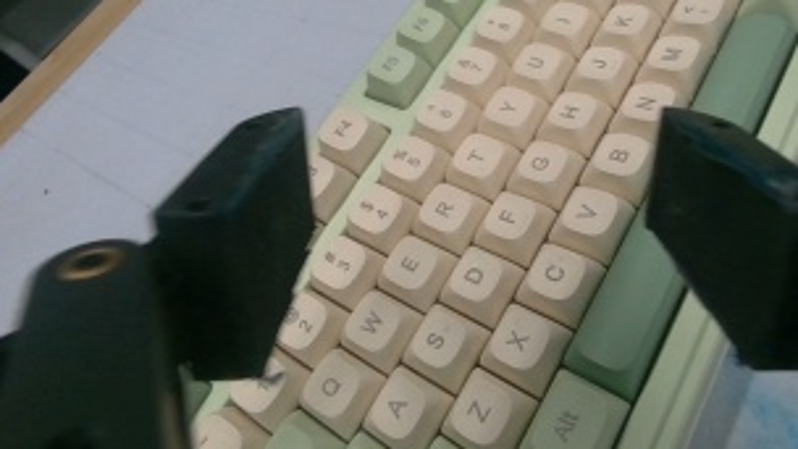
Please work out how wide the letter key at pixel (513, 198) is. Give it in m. Somewhere near 0.016 metres.
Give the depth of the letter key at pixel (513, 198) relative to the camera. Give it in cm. The letter key at pixel (513, 198) sits about 15.9 centimetres away.
